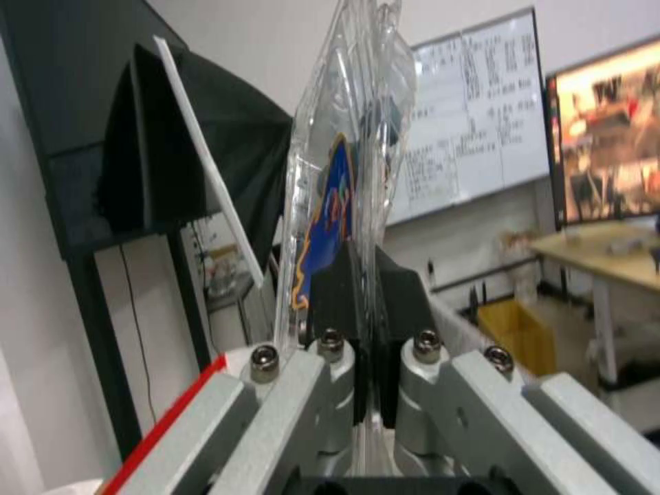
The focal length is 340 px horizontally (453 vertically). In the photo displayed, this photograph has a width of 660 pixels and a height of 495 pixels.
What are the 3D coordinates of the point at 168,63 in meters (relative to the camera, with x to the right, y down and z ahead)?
(-0.577, -0.503, 1.176)

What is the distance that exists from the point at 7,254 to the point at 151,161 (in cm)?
44.5

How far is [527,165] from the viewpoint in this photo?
2.524 metres

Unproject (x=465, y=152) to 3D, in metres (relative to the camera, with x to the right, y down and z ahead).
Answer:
(1.001, -0.554, 2.470)

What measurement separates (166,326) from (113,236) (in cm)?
43.7

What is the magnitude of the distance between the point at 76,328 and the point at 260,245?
59.9 centimetres

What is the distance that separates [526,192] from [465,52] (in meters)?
1.051

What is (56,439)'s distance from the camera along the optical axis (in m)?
0.734

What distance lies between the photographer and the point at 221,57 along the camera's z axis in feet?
7.899

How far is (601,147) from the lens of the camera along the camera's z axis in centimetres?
100.3

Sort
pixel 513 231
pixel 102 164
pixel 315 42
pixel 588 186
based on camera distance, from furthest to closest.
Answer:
pixel 513 231 → pixel 315 42 → pixel 588 186 → pixel 102 164

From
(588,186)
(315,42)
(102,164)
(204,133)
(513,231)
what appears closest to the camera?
(102,164)

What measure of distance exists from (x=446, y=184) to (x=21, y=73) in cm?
236.4

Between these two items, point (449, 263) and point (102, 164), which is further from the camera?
point (449, 263)

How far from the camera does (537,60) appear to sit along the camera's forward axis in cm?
240.2

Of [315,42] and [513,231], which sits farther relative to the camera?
[513,231]

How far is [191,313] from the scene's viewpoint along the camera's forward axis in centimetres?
132.3

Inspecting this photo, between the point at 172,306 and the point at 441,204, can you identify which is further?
the point at 441,204

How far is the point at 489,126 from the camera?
245.4 centimetres

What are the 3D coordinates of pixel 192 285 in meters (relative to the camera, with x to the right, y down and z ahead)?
(-0.563, 0.105, 1.357)

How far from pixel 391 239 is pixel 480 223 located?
0.765 meters

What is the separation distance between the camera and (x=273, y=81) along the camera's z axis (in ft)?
8.037

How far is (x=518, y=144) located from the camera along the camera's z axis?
2493mm
